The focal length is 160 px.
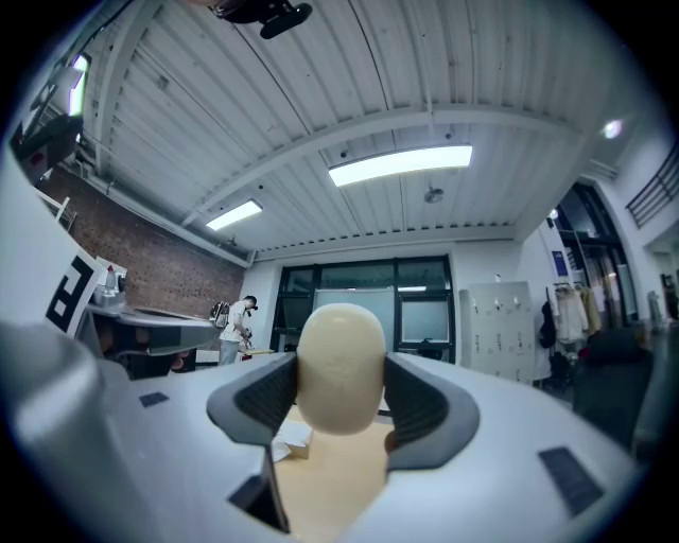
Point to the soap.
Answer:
[341, 365]

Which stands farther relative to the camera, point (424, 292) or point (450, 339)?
point (424, 292)

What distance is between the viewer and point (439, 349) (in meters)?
2.123

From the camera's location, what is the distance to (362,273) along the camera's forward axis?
3.057 meters

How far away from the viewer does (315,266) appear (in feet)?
11.184

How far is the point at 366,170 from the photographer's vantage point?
114.9 cm

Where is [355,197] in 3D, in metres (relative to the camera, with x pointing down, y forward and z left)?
(-0.999, 1.935, -0.187)

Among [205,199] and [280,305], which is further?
[280,305]

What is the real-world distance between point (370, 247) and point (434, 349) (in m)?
1.938

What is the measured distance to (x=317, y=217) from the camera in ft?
7.843

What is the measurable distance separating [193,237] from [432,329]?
446.4 cm

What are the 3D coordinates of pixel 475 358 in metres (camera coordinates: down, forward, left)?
(0.932, 1.346, -1.494)

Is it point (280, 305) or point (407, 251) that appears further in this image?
point (280, 305)

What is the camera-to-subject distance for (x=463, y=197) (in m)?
1.634

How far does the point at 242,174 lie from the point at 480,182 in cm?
269.6

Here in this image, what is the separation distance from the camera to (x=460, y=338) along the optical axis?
1.801 metres

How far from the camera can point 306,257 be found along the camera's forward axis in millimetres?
3187

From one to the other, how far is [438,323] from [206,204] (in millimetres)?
3891
